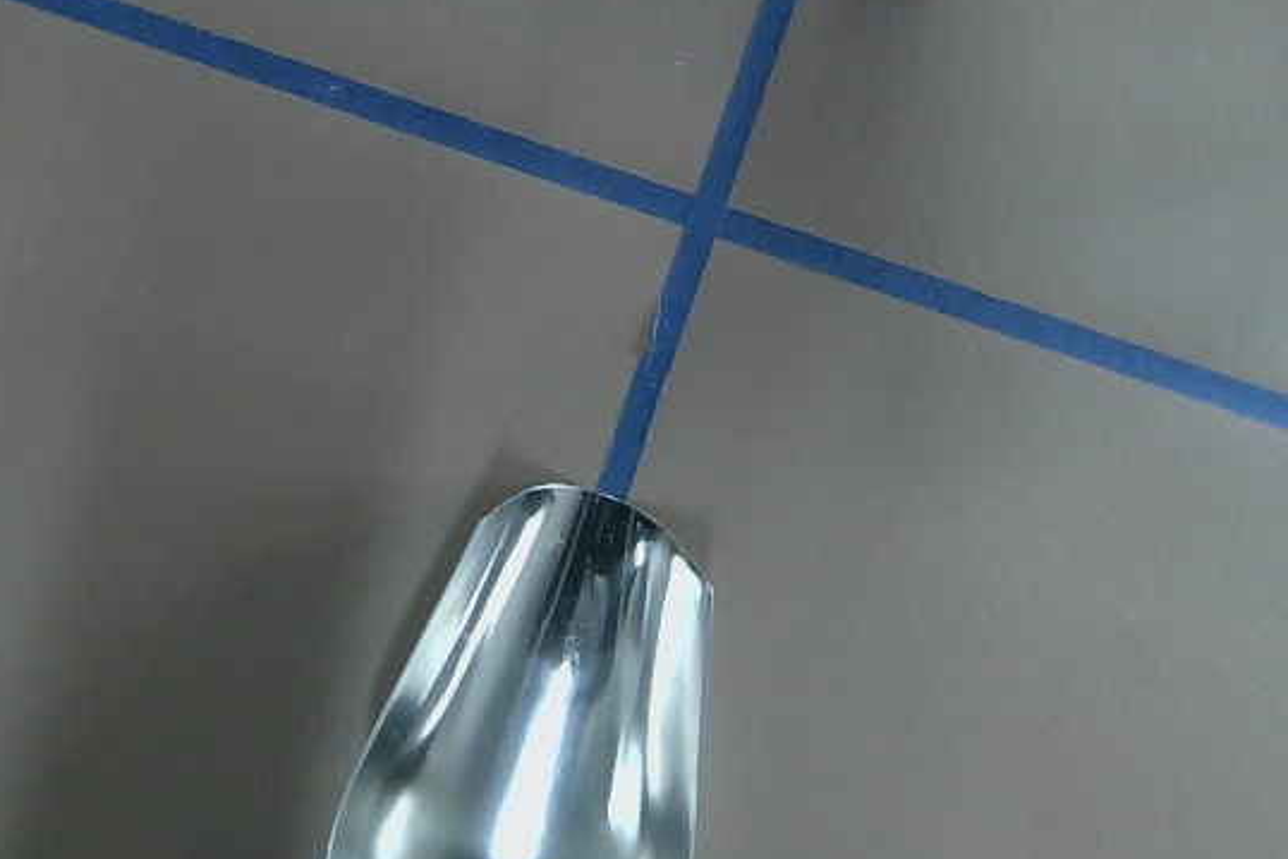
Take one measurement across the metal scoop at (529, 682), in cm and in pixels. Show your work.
Real size ≈ 8.6 cm
Opposite edges: (404, 673), (702, 695)
Size in the image = √((702 − 404)² + (695 − 673)²) = 299 px
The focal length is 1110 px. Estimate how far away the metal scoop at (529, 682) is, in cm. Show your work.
Depth = focal length × real size ÷ size in the image = 1110 × 8.6 ÷ 299 = 31.9 cm
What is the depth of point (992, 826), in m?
0.333
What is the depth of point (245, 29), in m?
0.328
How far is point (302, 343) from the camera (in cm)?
32.8
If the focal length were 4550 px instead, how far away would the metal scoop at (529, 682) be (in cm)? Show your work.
Depth = focal length × real size ÷ size in the image = 4550 × 8.6 ÷ 299 = 130.9 cm
